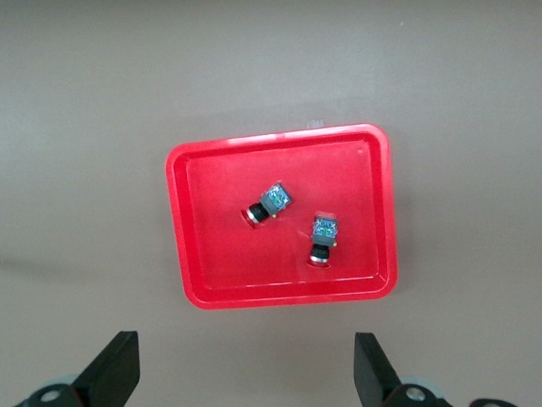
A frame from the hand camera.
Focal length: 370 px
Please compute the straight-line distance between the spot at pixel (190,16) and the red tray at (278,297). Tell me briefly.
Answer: roughly 45cm
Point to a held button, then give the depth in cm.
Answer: There isn't a held button in this view.
